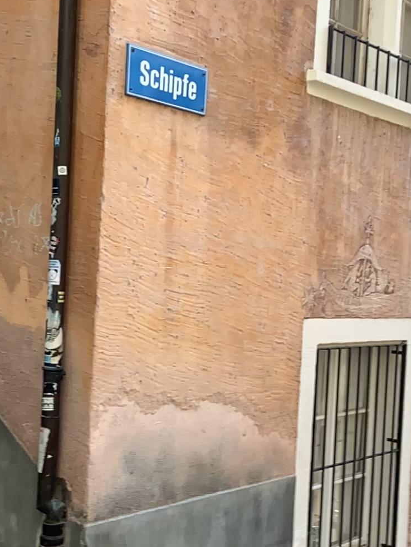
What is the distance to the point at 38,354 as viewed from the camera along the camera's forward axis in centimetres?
394

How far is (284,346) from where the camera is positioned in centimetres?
478

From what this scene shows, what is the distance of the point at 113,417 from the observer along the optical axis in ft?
12.6

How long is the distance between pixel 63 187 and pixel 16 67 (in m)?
0.67

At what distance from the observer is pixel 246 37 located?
441cm

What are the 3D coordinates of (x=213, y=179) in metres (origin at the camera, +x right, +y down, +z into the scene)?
(0.04, -0.45, 4.27)

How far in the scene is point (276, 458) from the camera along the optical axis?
188 inches

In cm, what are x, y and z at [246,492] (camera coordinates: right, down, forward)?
(22, 114, 459)

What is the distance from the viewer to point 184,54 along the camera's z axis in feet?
13.4

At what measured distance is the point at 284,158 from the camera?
4.68 metres

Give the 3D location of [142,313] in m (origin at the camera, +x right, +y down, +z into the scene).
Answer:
(-0.28, 0.18, 3.95)

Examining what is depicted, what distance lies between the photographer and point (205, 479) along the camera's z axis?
434 cm

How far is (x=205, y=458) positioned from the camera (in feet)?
14.2
